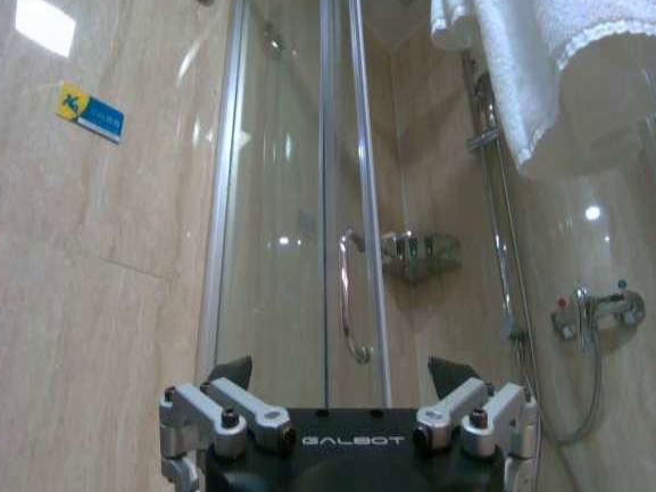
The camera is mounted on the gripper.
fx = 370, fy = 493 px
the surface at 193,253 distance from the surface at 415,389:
852 millimeters
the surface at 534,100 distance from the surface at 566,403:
801 millimeters
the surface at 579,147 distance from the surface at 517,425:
404 millimeters
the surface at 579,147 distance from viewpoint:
448 millimeters
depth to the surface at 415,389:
1310 millimeters
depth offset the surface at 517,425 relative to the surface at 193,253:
-711 millimeters
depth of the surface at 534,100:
445 millimeters
